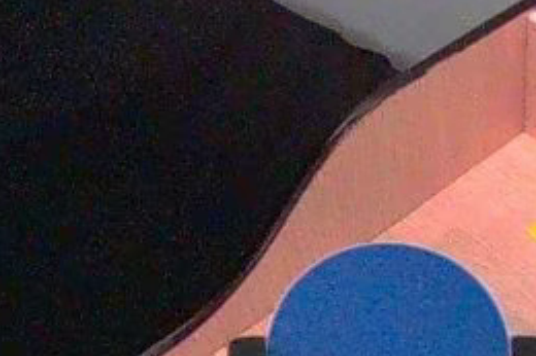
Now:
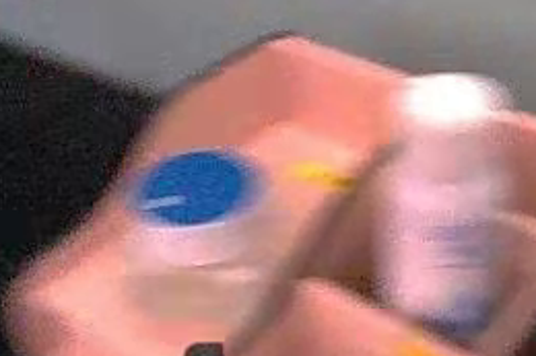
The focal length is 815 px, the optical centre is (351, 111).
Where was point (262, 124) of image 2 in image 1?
[491, 143]
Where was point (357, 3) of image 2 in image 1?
out of view
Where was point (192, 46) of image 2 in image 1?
out of view
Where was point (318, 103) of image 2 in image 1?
out of view
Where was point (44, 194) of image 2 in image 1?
[191, 171]
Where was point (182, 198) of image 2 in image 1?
out of view
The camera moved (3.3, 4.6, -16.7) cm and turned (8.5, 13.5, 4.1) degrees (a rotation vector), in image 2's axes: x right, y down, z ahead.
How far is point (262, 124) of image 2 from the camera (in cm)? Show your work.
In image 1: (491, 143)
Lens distortion: small
With the camera's turn undone = (491, 143) rotated by (-8.5, -13.5, -4.1) degrees = (304, 262)
Parallax in y = 262 - 124 = 138 px
Pixels from centre = 262 - 111 = 151 px
Depth = (focal length * move down - pixels from centre * move ahead) / parallax = (815 * 4.6 - 151 * (-16.7)) / 138 = (3749 - (-2521.7)) / 138 = 6270.7 / 138 = 45.4 cm
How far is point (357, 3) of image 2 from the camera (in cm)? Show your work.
In image 1: out of view, so can't triangulate
Depth ~ 50.6 cm
